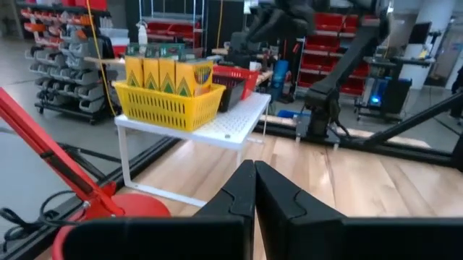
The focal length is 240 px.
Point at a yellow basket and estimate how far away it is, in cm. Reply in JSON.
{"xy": [174, 111], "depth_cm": 34.3}
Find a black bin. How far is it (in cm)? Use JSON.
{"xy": [232, 97], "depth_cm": 44.8}
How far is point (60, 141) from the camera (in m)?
2.252
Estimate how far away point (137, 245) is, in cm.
3.6
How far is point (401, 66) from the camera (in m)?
3.111
